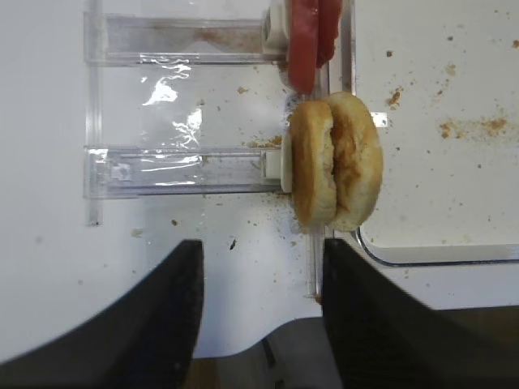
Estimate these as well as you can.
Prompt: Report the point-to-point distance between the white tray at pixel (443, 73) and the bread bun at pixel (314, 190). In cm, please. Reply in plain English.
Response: The white tray at pixel (443, 73) and the bread bun at pixel (314, 190) sit about 17.6 cm from each other.

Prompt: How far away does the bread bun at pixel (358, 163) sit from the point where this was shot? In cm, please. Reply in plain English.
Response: The depth at the bread bun at pixel (358, 163) is 22.0 cm.

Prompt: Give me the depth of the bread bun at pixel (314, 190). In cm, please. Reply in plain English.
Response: The picture puts the bread bun at pixel (314, 190) at a depth of 23.4 cm.

